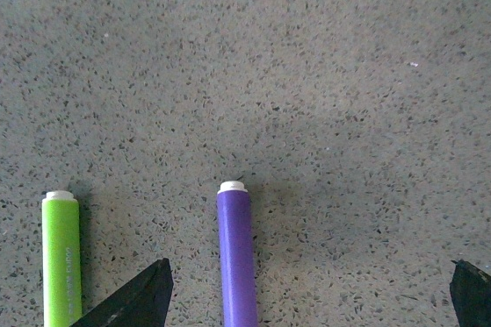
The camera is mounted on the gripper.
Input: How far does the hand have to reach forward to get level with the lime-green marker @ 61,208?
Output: About 7 centimetres
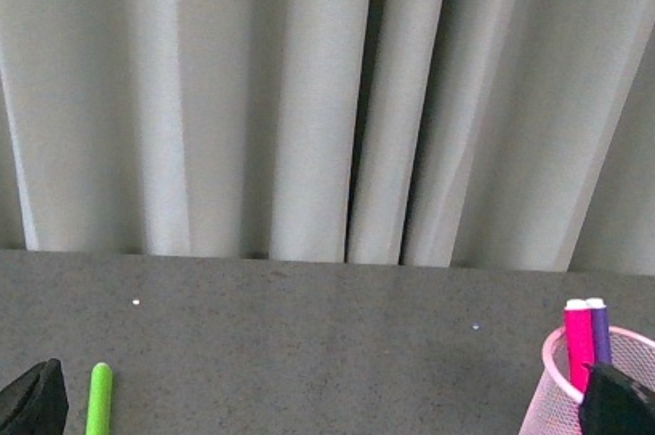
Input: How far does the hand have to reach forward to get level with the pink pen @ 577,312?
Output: About 25 centimetres
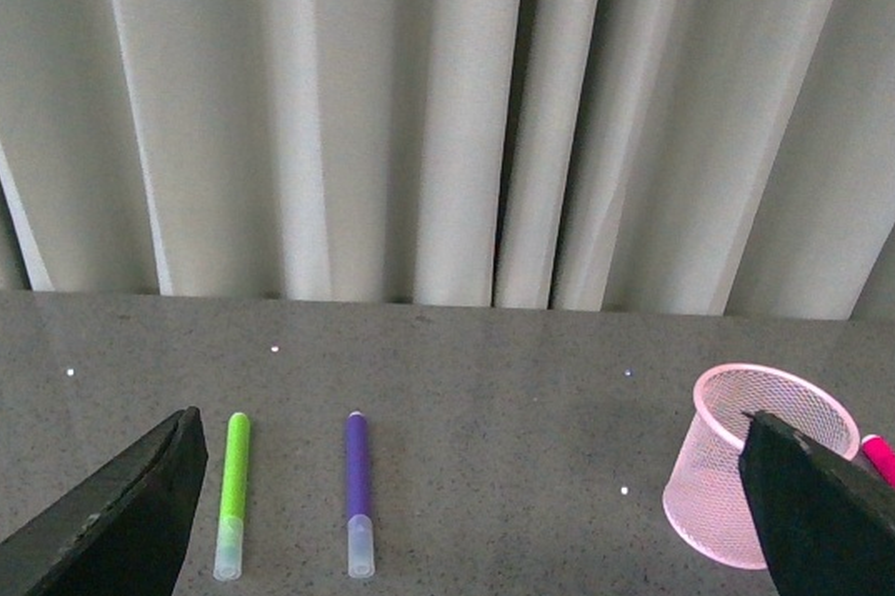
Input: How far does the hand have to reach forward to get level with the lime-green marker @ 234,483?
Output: About 24 centimetres
